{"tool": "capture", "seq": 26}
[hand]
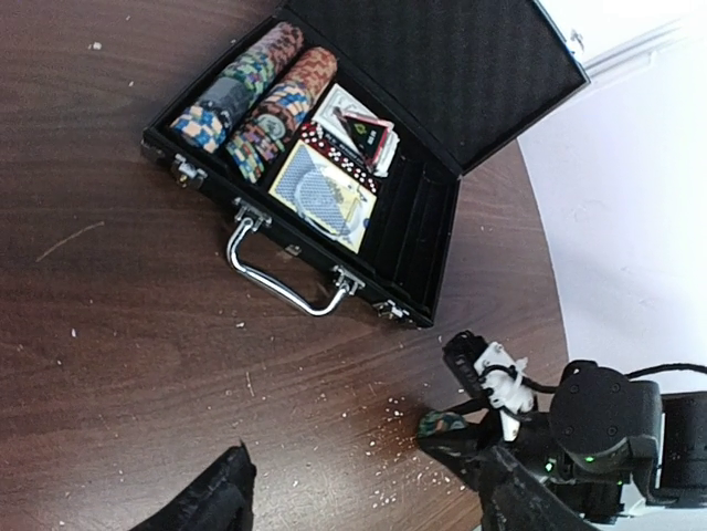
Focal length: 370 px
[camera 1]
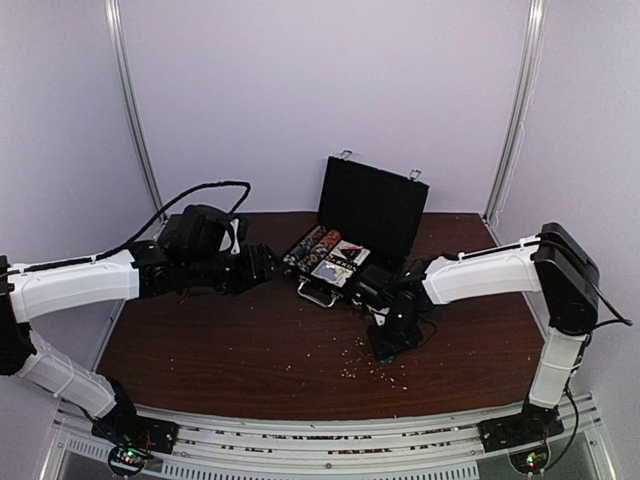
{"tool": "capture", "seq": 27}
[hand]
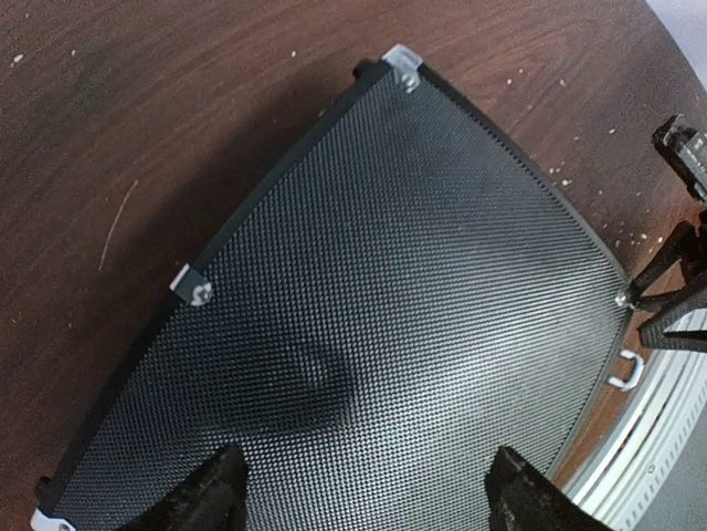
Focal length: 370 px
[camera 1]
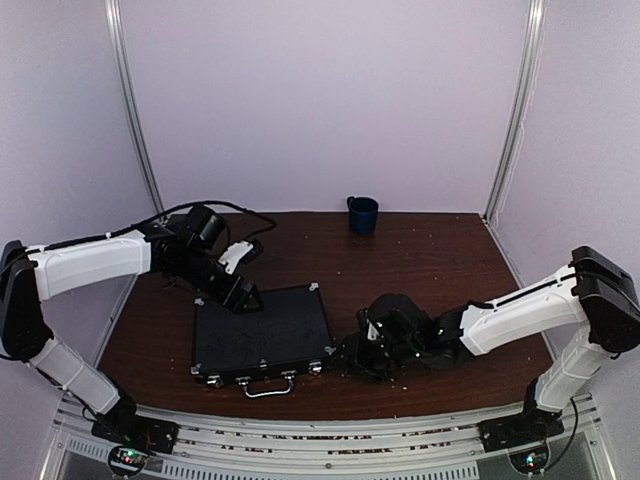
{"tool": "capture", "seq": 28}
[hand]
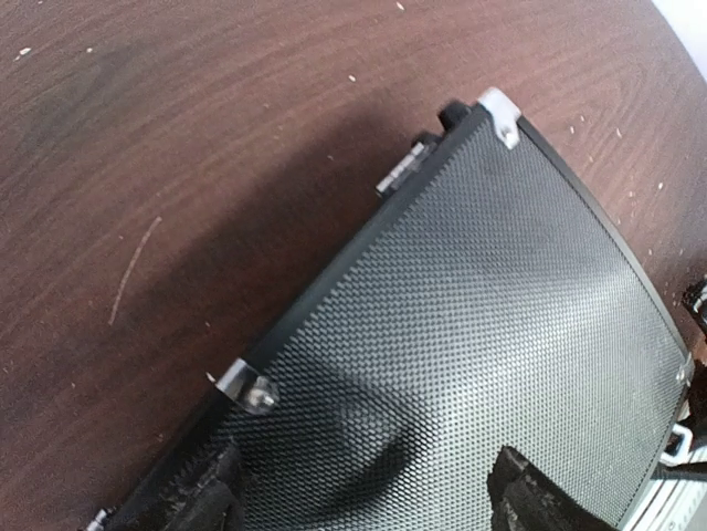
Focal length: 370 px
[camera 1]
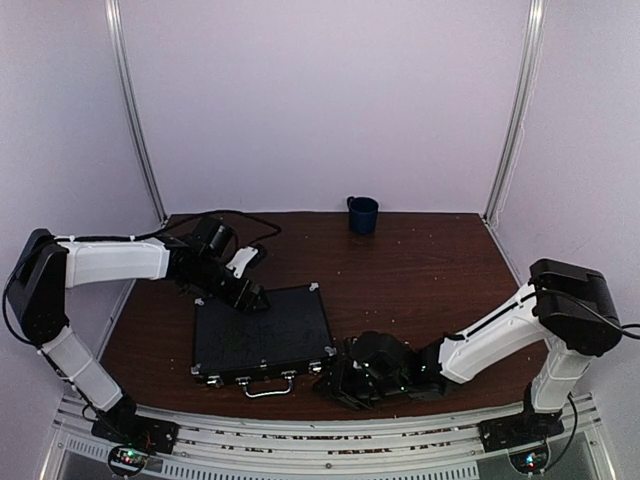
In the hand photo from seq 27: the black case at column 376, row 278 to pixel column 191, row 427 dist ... 9.3 cm
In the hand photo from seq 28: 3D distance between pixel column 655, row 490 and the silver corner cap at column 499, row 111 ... 34.4 cm
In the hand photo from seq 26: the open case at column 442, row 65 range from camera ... 35.4 cm
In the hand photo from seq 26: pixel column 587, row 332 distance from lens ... 64.9 cm
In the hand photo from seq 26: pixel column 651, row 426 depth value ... 15.2 cm
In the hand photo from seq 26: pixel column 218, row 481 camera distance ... 7.2 cm
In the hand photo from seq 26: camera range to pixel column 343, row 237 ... 30.5 cm
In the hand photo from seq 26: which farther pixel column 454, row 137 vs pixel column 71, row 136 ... pixel column 454, row 137
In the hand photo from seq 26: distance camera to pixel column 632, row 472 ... 18.6 cm
